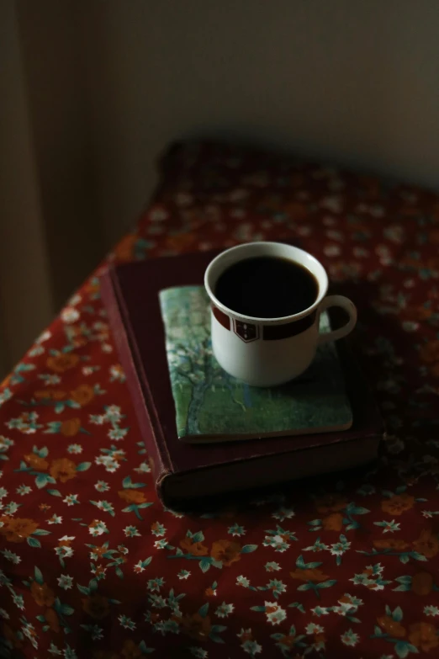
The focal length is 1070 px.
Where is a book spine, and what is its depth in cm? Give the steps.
Position in the image: (134, 379)
Edge pixels: (105, 272), (162, 501)
Span in pixels = √((162 - 105)² + (501 - 272)²) = 236 px
Physical span ≈ 16.5 cm
Depth = focal length × physical span / span in pixels = 1070 × 16.5 / 236 = 74.8 cm
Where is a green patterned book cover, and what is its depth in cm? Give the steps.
Position in the image: (235, 397)
Edge pixels: (166, 347), (347, 427)
Span in pixels = √((347 - 166)² + (427 - 347)²) = 198 px
Physical span ≈ 13.1 cm
Depth = focal length × physical span / span in pixels = 1070 × 13.1 / 198 = 70.8 cm
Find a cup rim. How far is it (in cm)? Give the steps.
Position in the image: (267, 320)
Edge pixels: (204, 282), (327, 289)
Span in pixels = √((327 - 204)² + (289 - 282)²) = 123 px
Physical span ≈ 7.8 cm
Depth = focal length × physical span / span in pixels = 1070 × 7.8 / 123 = 67.9 cm
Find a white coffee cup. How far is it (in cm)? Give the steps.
Position in the image: (270, 335)
Edge pixels: (256, 385), (288, 246)
Span in pixels = √((288 - 256)² + (385 - 246)²) = 143 px
Physical span ≈ 9.2 cm
Depth = focal length × physical span / span in pixels = 1070 × 9.2 / 143 = 68.8 cm
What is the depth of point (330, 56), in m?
0.92
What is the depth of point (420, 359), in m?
0.79
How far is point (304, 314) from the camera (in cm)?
67.0
